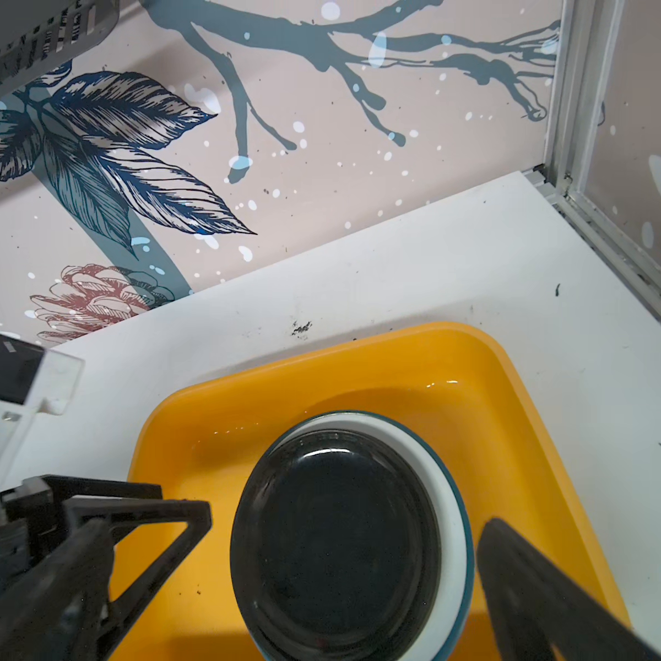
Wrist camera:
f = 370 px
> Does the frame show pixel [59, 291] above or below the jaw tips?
Above.
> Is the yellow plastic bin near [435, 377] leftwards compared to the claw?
No.
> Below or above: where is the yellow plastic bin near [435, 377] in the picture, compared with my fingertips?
Above.
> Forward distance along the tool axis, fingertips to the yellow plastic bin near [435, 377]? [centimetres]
24.1 centimetres.
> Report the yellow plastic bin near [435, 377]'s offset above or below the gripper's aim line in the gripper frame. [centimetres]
Down: 11.5 centimetres.
